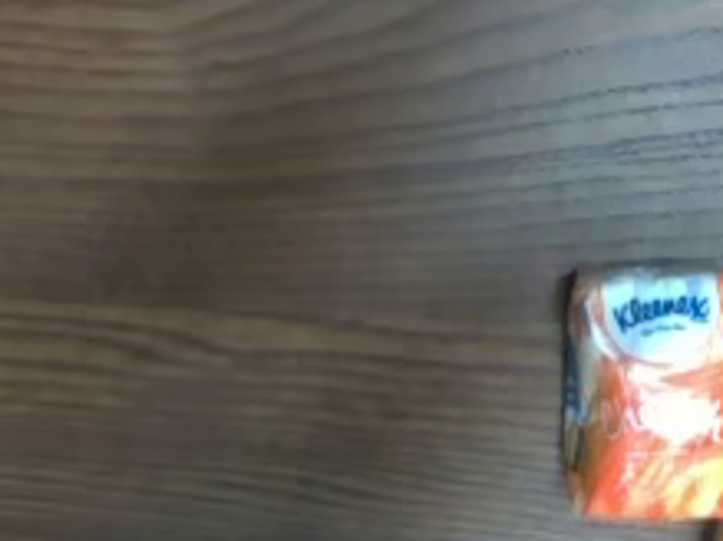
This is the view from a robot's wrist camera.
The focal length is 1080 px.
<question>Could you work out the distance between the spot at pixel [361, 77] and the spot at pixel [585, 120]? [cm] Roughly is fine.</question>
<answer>7 centimetres</answer>
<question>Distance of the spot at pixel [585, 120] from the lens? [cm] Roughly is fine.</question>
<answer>It's 34 centimetres away.</answer>
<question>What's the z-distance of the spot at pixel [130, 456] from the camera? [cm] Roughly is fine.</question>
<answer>I'd estimate 37 centimetres.</answer>
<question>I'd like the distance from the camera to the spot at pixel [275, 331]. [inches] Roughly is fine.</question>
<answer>Around 14 inches.</answer>
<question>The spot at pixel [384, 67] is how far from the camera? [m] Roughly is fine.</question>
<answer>Somewhere near 0.35 metres.</answer>
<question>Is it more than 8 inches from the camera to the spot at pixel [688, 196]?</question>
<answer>Yes.</answer>
